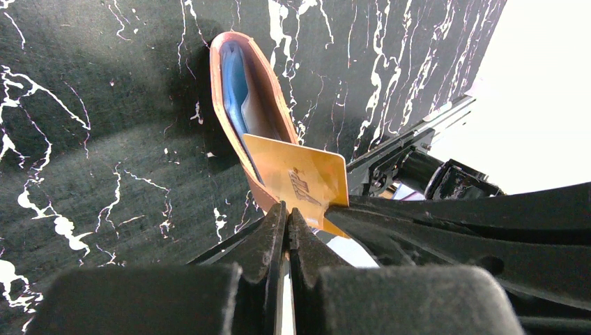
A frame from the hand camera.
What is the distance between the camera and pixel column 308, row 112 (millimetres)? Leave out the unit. 279
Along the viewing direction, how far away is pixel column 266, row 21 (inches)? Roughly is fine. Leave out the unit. 8
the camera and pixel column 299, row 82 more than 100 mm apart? Yep
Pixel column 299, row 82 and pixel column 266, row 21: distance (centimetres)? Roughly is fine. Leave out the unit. 6
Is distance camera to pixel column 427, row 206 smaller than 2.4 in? Nope
